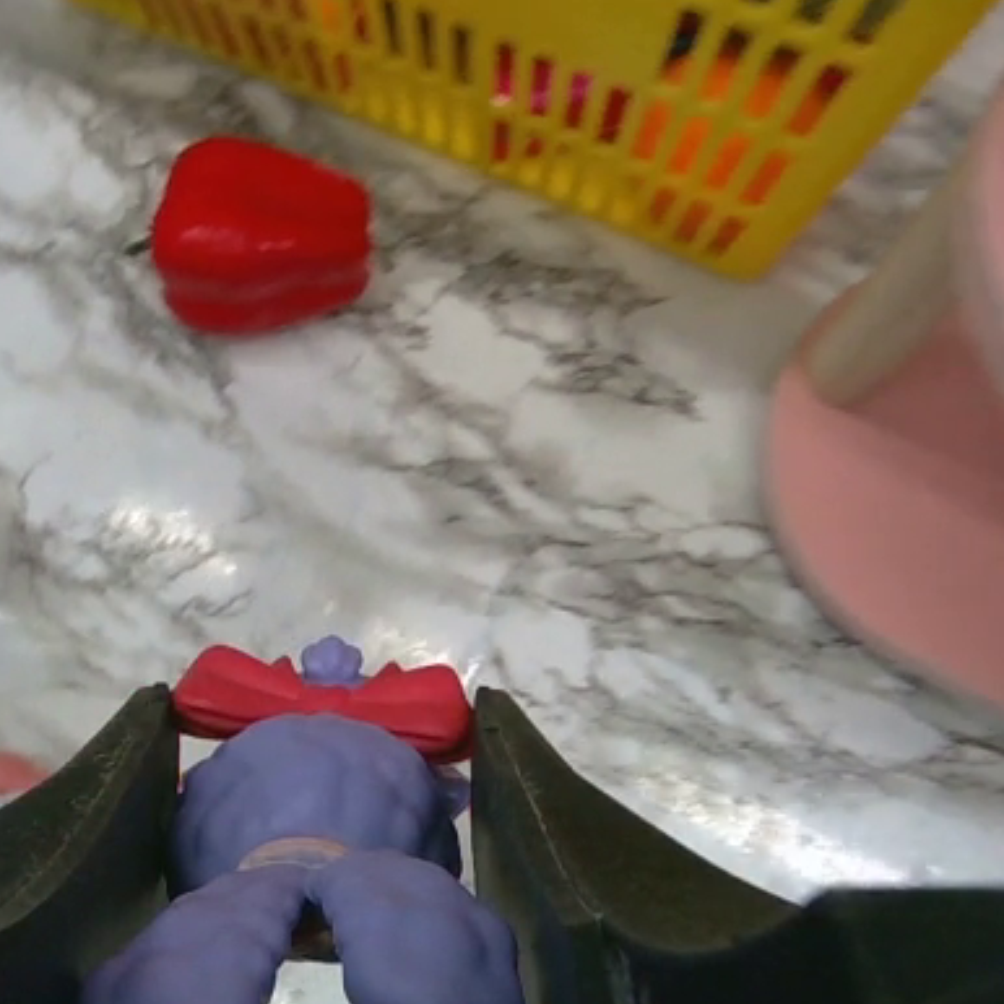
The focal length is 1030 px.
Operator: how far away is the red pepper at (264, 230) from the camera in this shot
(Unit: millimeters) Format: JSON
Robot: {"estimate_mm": 407}
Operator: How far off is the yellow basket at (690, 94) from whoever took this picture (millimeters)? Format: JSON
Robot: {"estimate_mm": 334}
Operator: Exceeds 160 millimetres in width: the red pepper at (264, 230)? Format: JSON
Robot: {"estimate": false}
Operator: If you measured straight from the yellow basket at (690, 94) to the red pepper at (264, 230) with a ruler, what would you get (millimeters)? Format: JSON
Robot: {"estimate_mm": 166}
